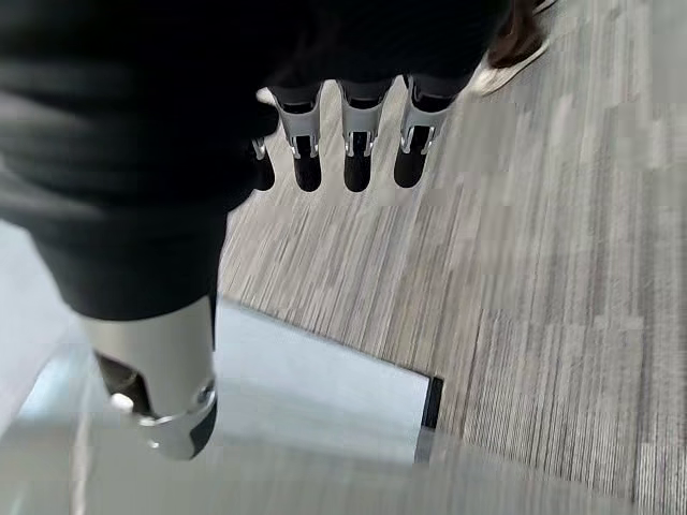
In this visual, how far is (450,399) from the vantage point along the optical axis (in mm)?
807

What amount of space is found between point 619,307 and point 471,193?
0.504 metres

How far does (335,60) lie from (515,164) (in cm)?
105.0

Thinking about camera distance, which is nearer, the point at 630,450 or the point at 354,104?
the point at 354,104

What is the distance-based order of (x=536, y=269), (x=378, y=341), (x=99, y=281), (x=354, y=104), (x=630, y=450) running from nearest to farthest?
(x=99, y=281) → (x=354, y=104) → (x=630, y=450) → (x=536, y=269) → (x=378, y=341)

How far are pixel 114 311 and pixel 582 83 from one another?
120.9 centimetres

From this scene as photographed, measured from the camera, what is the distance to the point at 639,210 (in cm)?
67.2

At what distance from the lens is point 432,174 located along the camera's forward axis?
1.200 m

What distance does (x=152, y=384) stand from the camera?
6.9 centimetres

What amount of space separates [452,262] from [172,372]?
980 millimetres

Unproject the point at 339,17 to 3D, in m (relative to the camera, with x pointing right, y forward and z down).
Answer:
(0.002, 0.061, -0.046)

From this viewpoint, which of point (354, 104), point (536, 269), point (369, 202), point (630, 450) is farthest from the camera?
point (369, 202)

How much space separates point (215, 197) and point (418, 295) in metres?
0.994

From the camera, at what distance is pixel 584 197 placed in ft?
2.514

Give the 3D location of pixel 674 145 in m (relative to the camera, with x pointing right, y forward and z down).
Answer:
(0.694, 0.664, -0.256)

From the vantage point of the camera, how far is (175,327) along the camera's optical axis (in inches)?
2.67

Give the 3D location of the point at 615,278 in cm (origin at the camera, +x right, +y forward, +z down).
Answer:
(56.2, 66.0, 1.0)

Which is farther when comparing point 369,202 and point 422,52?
point 369,202

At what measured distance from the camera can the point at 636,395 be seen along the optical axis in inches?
22.60

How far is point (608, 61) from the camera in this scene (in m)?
0.860

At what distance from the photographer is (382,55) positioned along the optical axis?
0.071 m

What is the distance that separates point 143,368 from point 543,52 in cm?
139.1

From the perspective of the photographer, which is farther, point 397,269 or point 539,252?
point 397,269
